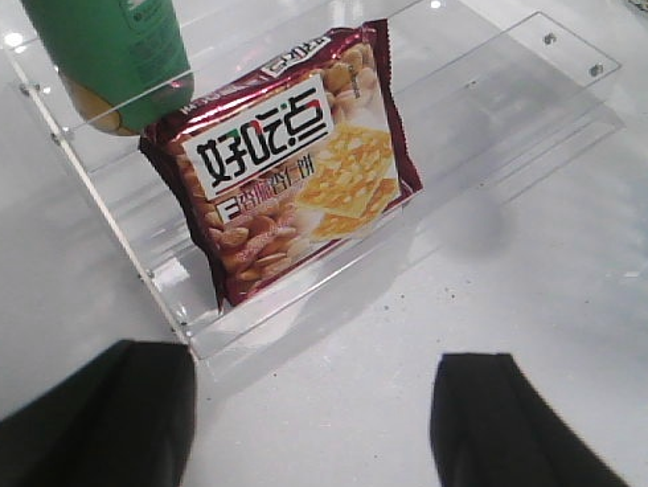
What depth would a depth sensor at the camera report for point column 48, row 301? In camera coordinates, point column 48, row 301 has a depth of 0.409m.
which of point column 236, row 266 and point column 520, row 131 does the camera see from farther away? Depth comparison of point column 236, row 266 and point column 520, row 131: the farther is point column 520, row 131.
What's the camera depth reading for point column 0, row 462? The camera depth at point column 0, row 462 is 0.076m.
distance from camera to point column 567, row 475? Point column 567, row 475 lies at roughly 0.082m from the camera.
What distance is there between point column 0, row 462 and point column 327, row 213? The actual distance between point column 0, row 462 and point column 327, row 213 is close to 0.307m.
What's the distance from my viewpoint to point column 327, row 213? The depth of point column 327, row 213 is 0.377m.
